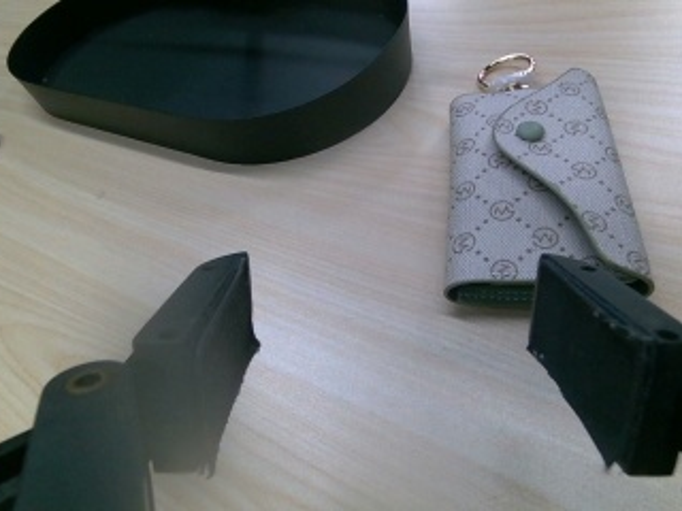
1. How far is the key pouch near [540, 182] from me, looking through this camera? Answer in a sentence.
The z-distance from the camera to the key pouch near [540, 182] is 160 millimetres.
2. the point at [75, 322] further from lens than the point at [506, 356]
yep
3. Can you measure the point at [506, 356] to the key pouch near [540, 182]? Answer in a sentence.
Measured point to point, the point at [506, 356] and the key pouch near [540, 182] are 62 millimetres apart.
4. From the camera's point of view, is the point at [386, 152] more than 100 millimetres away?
yep
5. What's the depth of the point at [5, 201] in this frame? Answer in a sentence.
The camera is separated from the point at [5, 201] by 271 millimetres.
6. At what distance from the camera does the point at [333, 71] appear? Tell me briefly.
The point at [333, 71] is at a depth of 272 millimetres.
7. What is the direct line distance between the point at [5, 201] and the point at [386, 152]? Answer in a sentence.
The distance separating the point at [5, 201] and the point at [386, 152] is roughly 222 millimetres.
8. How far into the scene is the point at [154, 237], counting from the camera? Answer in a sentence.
Relative to the camera, the point at [154, 237] sits at a depth of 226 millimetres.
